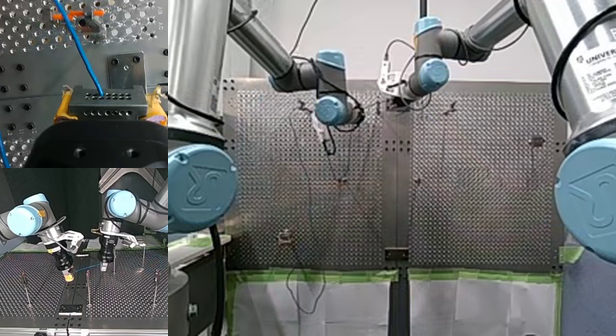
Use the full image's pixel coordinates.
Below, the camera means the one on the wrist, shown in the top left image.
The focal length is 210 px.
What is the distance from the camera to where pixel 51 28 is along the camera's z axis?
30.6cm

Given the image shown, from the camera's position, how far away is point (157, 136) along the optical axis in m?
0.08

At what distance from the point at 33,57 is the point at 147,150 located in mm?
271

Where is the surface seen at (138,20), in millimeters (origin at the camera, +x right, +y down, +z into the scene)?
(74, -88, 282)

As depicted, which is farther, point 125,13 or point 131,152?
point 125,13

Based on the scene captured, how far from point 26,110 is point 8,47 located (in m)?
0.10

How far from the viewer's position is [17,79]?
1.080ft

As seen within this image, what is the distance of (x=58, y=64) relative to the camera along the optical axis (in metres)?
0.31

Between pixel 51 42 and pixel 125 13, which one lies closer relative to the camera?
pixel 125 13

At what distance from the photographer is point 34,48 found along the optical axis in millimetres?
316

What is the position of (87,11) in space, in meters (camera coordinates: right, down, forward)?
(0.005, -0.100, 0.293)

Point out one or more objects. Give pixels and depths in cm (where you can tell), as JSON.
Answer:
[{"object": "blue cable", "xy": [78, 42]}, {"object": "dark grey connector", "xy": [106, 100], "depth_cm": 11.9}]

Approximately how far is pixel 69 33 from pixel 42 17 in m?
0.04

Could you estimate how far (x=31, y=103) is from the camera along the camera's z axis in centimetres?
33.2

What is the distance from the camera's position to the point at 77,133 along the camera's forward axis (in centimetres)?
8.3

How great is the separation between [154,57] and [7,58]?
8.49 inches

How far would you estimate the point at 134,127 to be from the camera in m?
0.08

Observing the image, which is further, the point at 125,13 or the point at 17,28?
the point at 17,28
